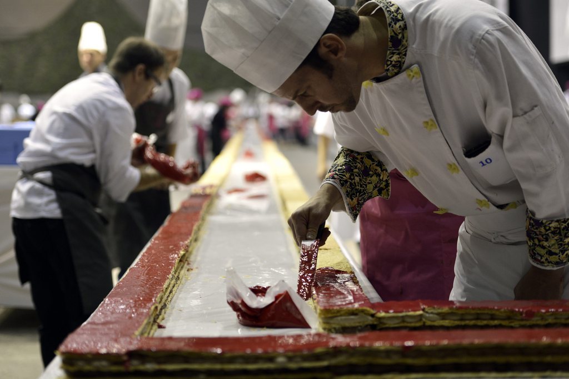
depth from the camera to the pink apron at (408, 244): 256.5 centimeters
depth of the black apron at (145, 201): 373.0 centimeters
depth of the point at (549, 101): 179.0 centimeters
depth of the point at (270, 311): 189.0 centimeters
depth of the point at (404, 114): 194.5 centimeters
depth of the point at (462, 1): 185.7 centimeters
